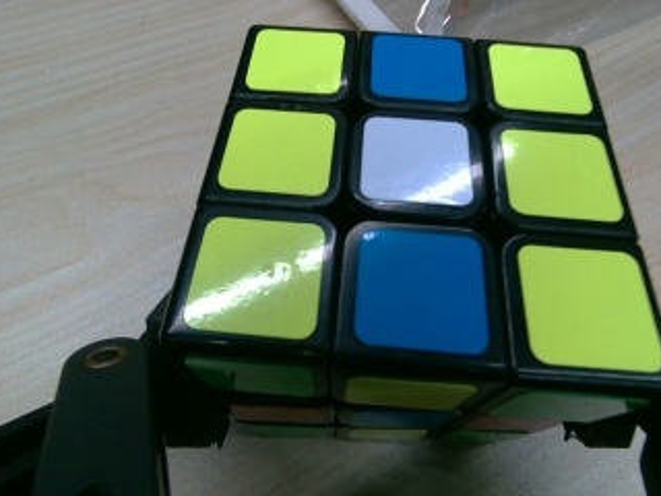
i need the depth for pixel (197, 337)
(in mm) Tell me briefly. Close to 46mm.
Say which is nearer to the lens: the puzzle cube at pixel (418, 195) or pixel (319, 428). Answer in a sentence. The puzzle cube at pixel (418, 195) is nearer the lens.
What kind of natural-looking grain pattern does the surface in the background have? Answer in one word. Wood
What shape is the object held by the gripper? It is shaped like a cube.
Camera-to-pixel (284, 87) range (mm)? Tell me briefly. 62mm, roughly.
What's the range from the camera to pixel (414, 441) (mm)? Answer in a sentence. It's about 95mm away.
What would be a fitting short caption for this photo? Colourful puzzle cube between black gripper fingers
